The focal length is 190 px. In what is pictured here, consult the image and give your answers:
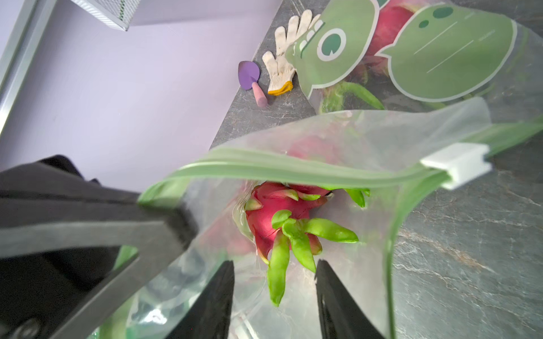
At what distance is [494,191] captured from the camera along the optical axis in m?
0.215

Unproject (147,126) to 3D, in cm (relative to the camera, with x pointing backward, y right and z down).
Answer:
(-50.6, -33.5, -9.5)

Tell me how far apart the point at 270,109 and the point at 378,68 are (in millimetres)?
263

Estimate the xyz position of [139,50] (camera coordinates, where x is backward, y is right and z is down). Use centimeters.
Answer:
(-43.9, -30.9, -24.6)

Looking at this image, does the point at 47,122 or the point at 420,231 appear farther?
the point at 47,122

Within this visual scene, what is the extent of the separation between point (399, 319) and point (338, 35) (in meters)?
0.361

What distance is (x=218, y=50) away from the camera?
54.3 centimetres

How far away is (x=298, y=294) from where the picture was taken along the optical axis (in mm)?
318

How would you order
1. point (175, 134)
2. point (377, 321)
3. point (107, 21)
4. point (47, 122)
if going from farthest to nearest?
point (175, 134) > point (47, 122) > point (107, 21) > point (377, 321)

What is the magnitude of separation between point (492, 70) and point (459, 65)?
2.8 cm

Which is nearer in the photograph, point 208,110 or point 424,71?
point 424,71

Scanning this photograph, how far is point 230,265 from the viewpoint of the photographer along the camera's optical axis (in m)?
0.089

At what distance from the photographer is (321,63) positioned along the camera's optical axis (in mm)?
287

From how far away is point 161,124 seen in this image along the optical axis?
524 mm

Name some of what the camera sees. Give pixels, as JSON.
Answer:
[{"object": "slider", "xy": [456, 167]}, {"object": "magenta dragon fruit", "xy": [273, 211]}]

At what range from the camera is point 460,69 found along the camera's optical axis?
20.0cm

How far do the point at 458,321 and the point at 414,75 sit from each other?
0.261 metres

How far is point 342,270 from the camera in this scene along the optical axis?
0.937ft
